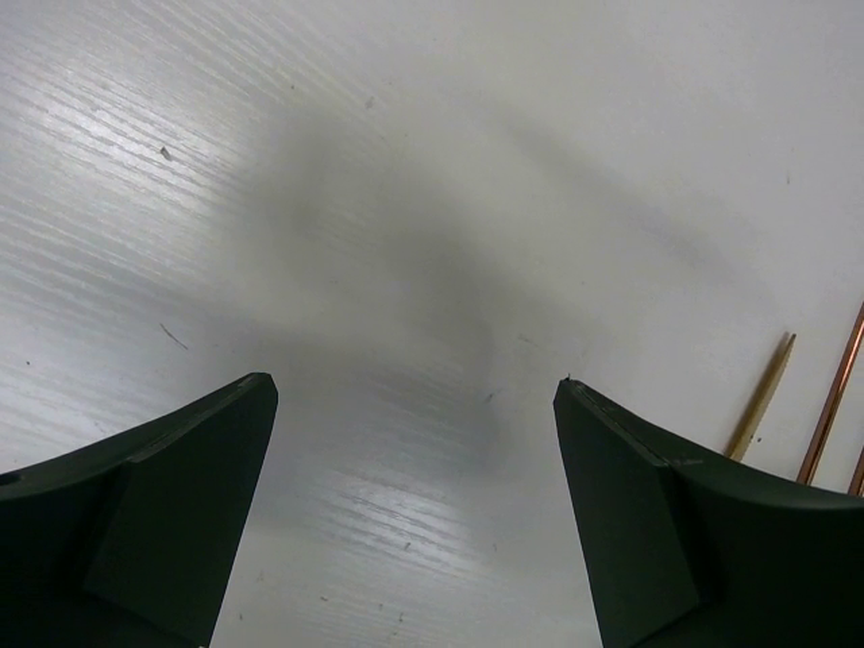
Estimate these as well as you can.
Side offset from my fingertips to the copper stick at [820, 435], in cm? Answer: 20.5 cm right
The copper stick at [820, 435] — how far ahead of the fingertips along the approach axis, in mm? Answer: 49 mm
